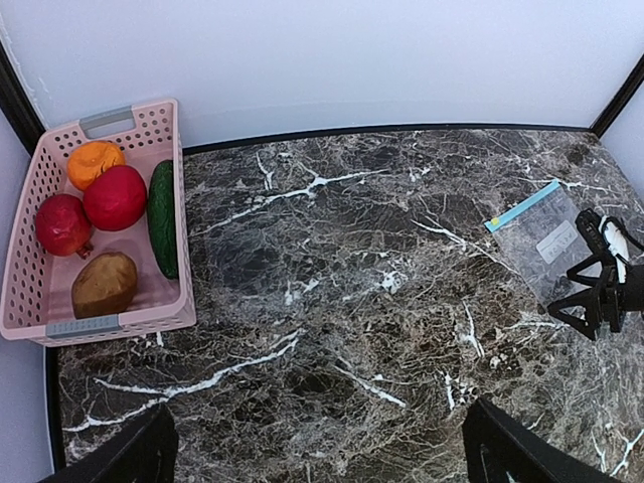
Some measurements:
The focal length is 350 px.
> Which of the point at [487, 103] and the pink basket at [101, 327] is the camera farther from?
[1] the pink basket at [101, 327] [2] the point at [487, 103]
2
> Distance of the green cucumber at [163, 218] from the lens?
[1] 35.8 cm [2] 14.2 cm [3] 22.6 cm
1
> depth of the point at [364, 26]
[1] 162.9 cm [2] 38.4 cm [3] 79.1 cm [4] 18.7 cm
2
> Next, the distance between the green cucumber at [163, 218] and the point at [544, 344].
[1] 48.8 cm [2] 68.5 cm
1
